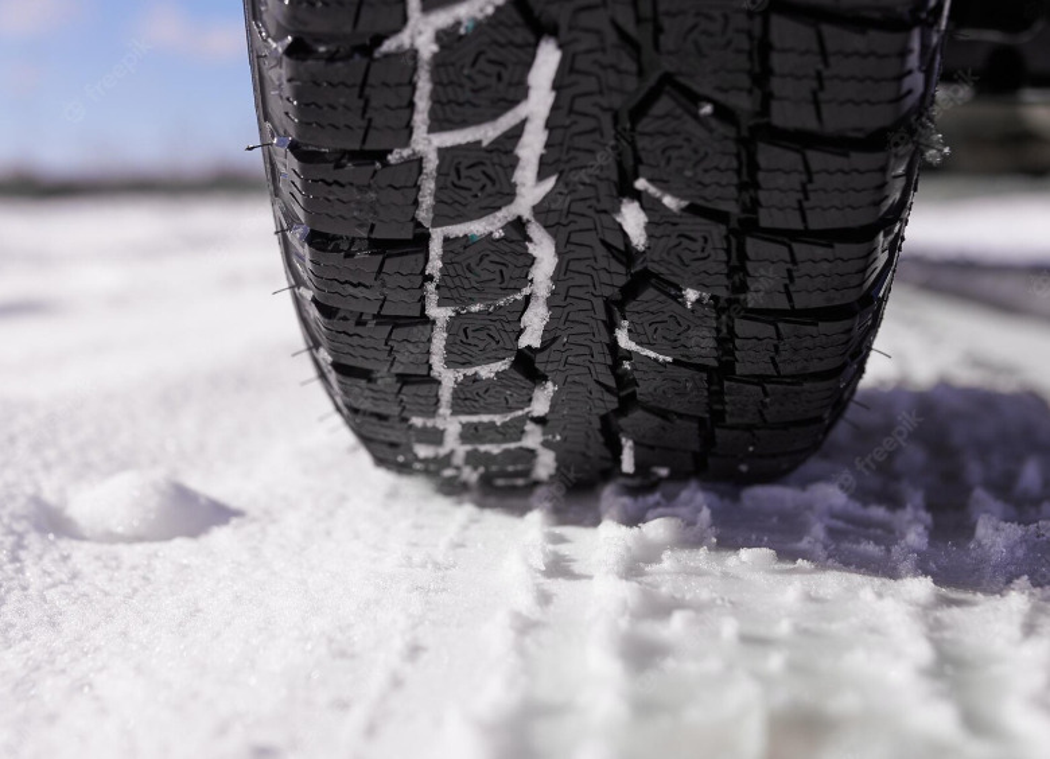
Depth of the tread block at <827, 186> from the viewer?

I'd say 310 mm.

